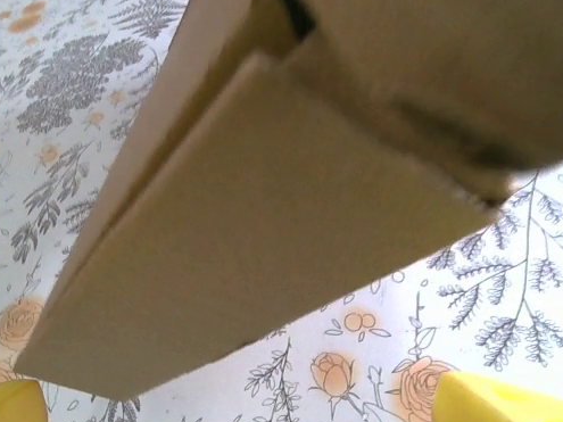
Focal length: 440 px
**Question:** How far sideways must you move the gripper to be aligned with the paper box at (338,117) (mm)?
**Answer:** right 10 mm

